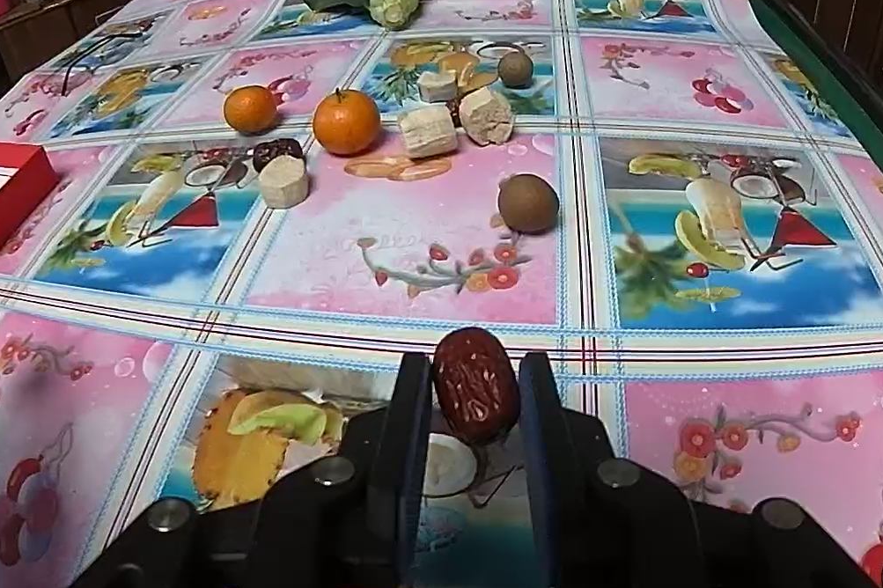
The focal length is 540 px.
[request] A laser rangefinder at the camera fires one pulse that strikes both the orange @ (346,124) and the dark red date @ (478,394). Does the reflection off the orange @ (346,124) come back earlier?
[reply] no
[request] If the image is read out row by row starting from the top, is the dark red date reached after the orange @ (346,124)?
[reply] yes
